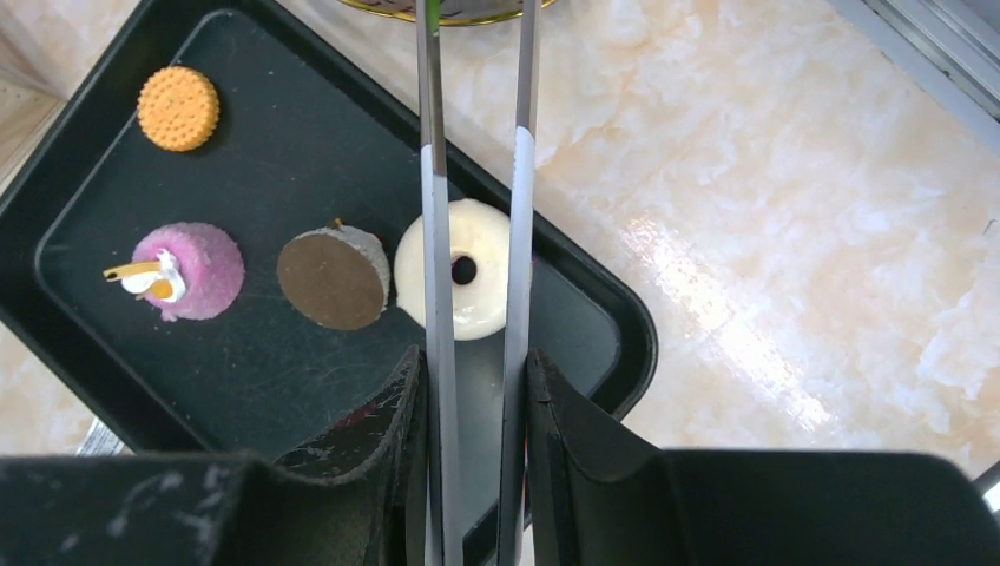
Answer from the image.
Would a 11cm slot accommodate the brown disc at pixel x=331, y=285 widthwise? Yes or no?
yes
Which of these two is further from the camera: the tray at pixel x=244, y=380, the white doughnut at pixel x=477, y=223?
the tray
